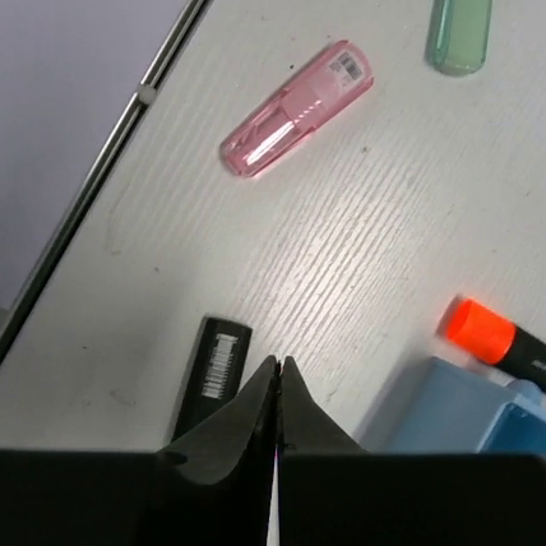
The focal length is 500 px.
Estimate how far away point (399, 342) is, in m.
0.281
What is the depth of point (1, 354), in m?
0.242
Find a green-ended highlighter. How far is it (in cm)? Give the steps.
Position in the image: (459, 28)
Opposite edges: (429, 33), (487, 39)
Span in pixels = sqrt((487 - 429)^2 + (39 - 33)^2) = 58 px
Physical span ≈ 3.0 cm
Distance from the camera = focal length * physical span / span in pixels = 500 * 3.0 / 58 = 25.9 cm
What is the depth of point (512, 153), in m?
0.279
